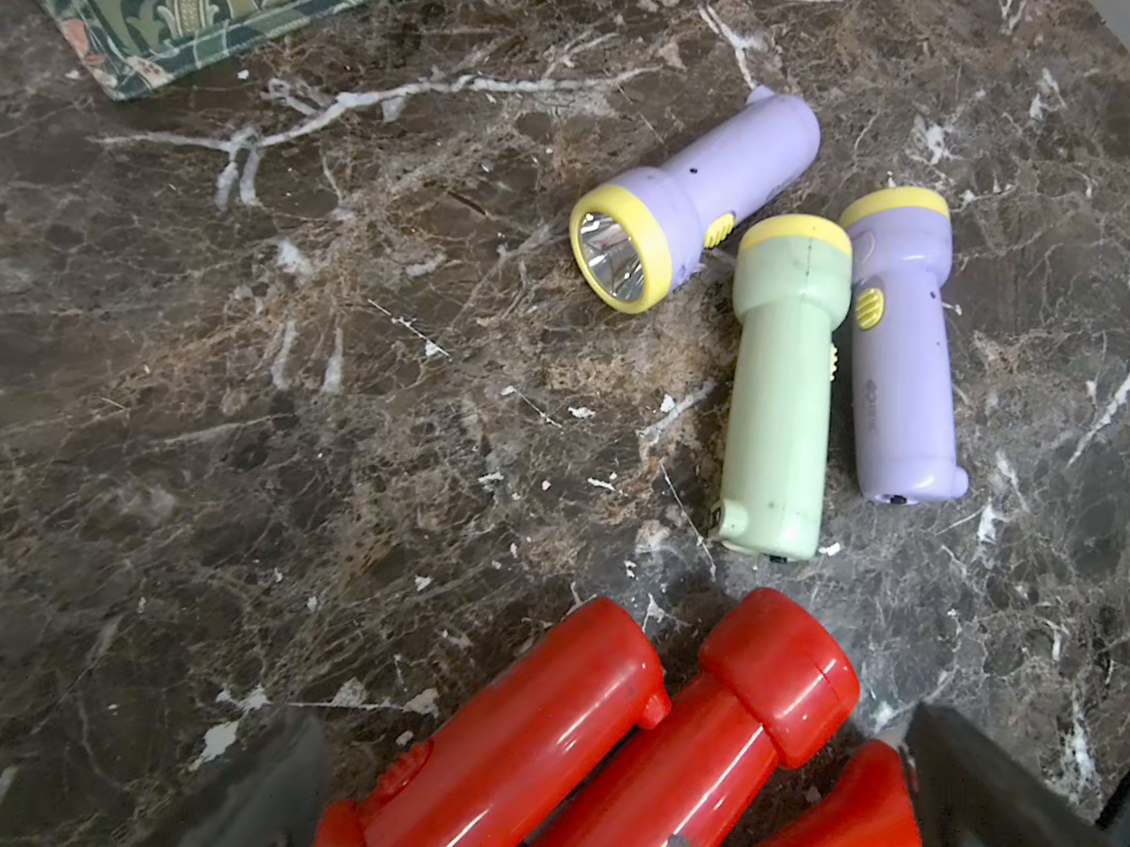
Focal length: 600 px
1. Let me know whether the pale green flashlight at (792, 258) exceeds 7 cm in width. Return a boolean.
false
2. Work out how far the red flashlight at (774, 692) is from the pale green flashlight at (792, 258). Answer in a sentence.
That's roughly 14.1 cm.
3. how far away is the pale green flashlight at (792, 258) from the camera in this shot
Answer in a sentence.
The depth is 22.5 cm.
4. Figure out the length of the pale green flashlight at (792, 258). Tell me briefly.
Approximately 11.9 cm.
